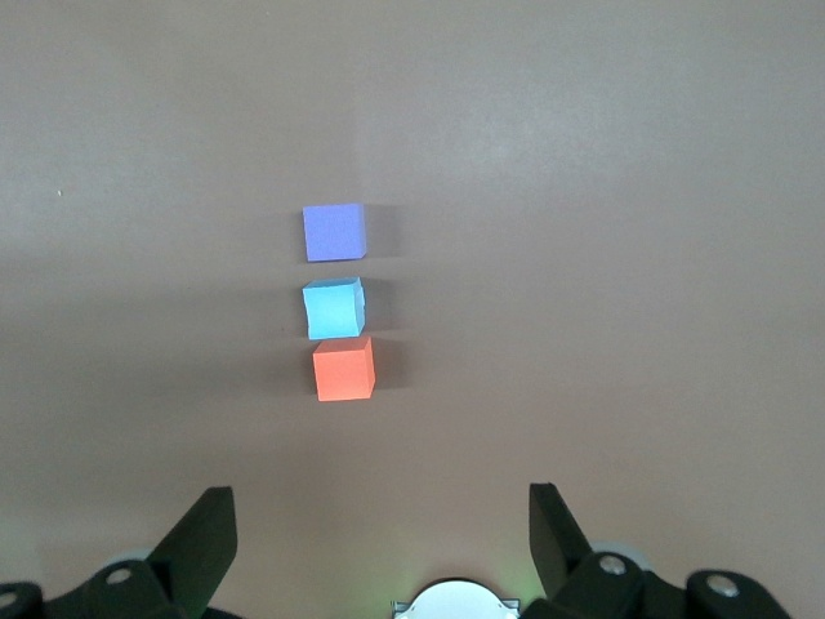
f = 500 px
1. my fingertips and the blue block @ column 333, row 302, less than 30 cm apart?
no
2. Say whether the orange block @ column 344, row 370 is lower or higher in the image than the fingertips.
The orange block @ column 344, row 370 is higher in the image.
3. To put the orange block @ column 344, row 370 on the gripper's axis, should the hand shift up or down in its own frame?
You'd move down.
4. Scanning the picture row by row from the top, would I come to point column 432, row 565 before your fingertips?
No.
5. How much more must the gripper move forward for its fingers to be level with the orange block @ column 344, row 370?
Looks like 16.4 in.
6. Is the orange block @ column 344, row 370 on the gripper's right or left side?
I'm going with left.
